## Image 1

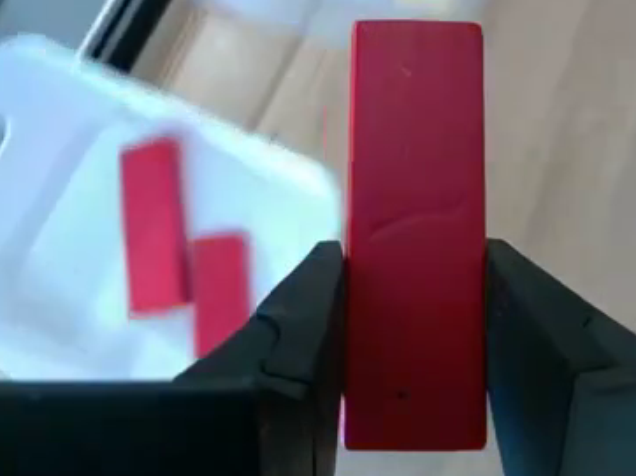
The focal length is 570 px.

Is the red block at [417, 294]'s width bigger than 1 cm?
yes

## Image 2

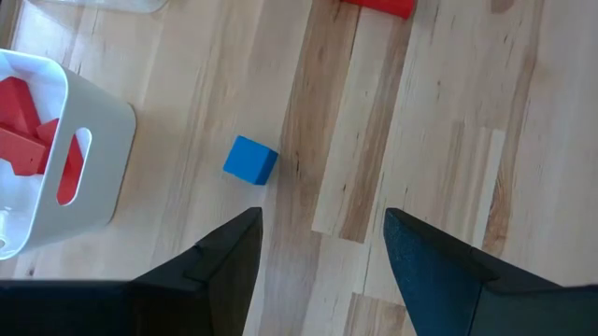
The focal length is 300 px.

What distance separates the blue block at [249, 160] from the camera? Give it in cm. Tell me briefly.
Somewhere near 23.4 cm.

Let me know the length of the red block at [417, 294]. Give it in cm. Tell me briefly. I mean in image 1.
Around 7.3 cm long.

